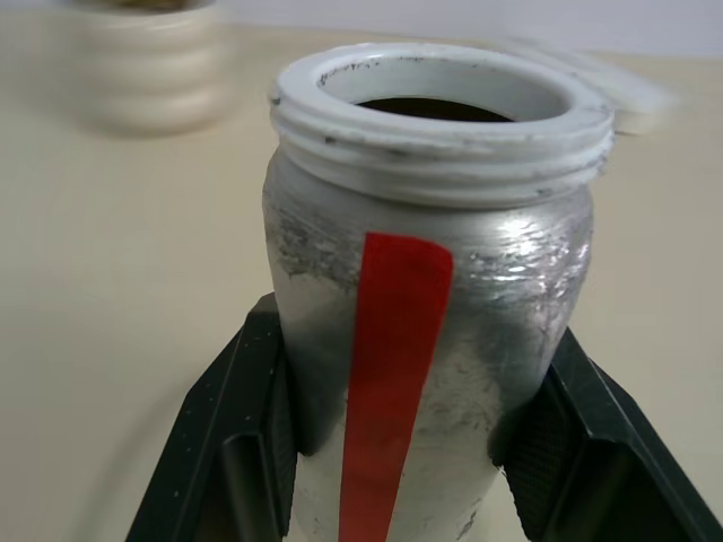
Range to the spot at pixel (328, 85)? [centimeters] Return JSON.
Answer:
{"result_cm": 6.3}
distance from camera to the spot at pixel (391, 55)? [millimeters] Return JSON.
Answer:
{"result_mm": 66}
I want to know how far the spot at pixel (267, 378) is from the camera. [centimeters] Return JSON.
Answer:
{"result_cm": 6.4}
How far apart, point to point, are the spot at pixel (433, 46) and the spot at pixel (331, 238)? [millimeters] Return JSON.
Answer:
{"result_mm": 35}
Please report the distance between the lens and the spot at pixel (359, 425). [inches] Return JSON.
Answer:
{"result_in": 2.5}
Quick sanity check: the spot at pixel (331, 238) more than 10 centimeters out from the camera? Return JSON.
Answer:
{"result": false}
